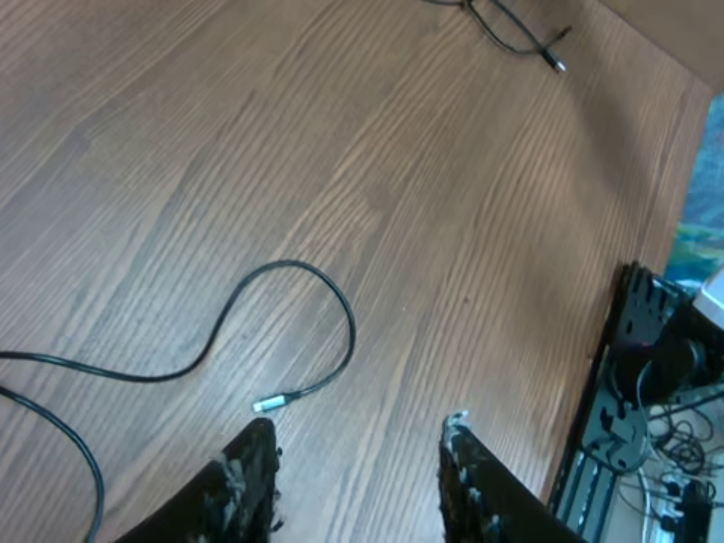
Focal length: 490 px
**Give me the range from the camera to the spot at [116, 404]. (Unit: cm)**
40.8 cm

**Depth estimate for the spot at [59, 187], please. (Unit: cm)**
44.4 cm

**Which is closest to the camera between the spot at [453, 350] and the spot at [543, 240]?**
the spot at [453, 350]

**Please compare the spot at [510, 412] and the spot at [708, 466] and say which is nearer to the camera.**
the spot at [510, 412]

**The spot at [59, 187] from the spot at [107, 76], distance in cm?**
12.9 cm

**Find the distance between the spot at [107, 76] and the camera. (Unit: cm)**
48.9 cm

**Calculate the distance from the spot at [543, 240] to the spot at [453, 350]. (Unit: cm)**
19.1 cm

